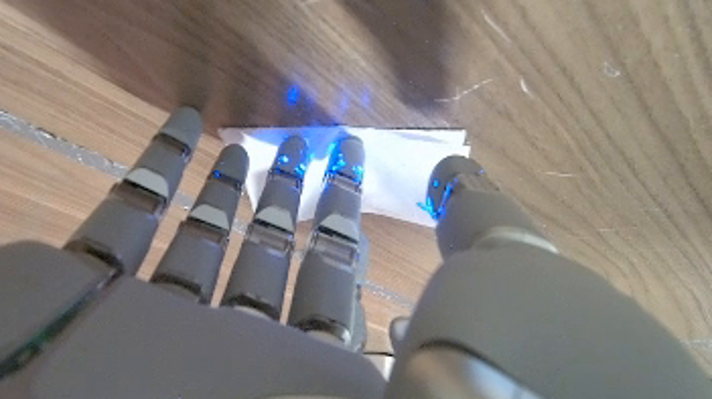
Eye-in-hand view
What's the distance from my viewpoint to the surface at 262,248? A rough figure will do. -> 12 cm
what's the real distance the surface at 339,73 to the surface at 635,67
A rough figure will do. -> 9 cm
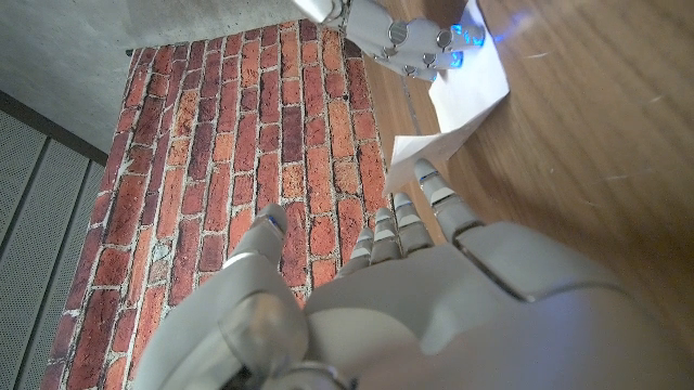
What's the distance from my viewpoint to the surface at 183,134? A rough figure will do. -> 73 cm
what's the real distance the surface at 188,98 to the surface at 183,134
A rough figure will do. -> 14 cm
